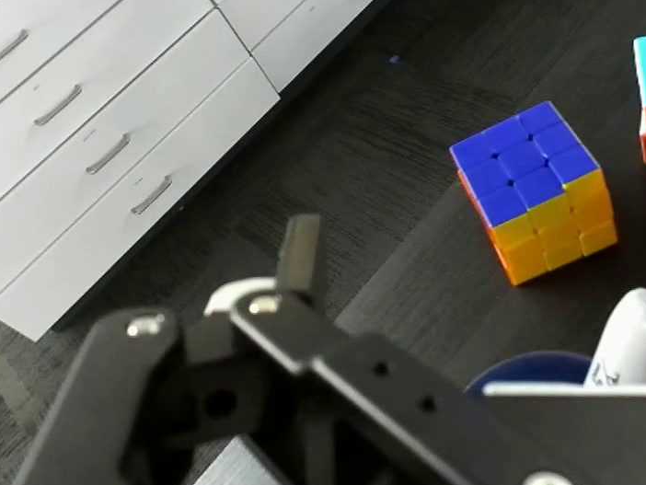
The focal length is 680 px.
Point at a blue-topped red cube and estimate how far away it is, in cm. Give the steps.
Pixel: (531, 173)
Endpoints: (505, 121), (571, 260)
Size in pixels = √((571 − 505)² + (260 − 121)²) = 154 px
True size ≈ 8.0 cm
Depth = focal length × true size ÷ size in pixels = 680 × 8.0 ÷ 154 = 35.3 cm
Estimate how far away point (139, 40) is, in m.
1.540
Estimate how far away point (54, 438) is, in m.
0.084
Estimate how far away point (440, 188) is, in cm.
159.9
